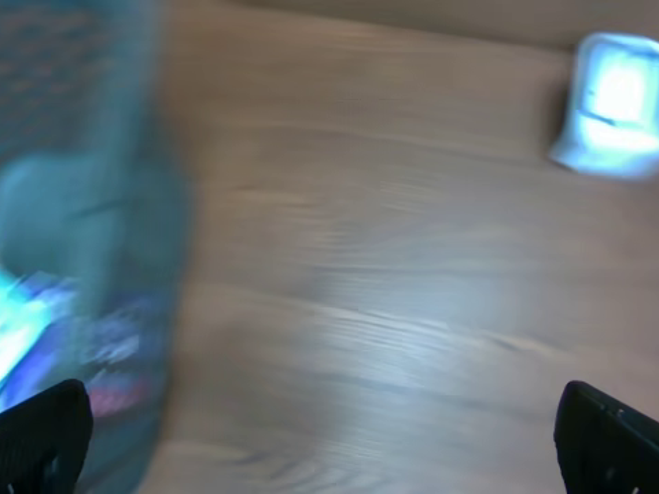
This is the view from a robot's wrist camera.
Estimate the camera's range to the surface at column 169, row 72. [cm] Answer in JSON.
Answer: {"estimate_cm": 56.4}
Estimate the camera's range to the surface at column 229, row 47. [cm] Answer in JSON.
Answer: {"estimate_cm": 57.4}
Estimate the camera's range to the surface at column 147, row 272. [cm] Answer in JSON.
Answer: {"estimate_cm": 48.8}
Estimate the camera's range to the surface at column 77, row 266. [cm] Answer in JSON.
Answer: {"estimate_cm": 47.6}
Estimate the camera's range to the surface at column 173, row 212. [cm] Answer in JSON.
Answer: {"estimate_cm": 51.4}
Estimate the camera's range to the surface at column 655, row 26. [cm] Answer in JSON.
Answer: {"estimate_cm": 53.2}
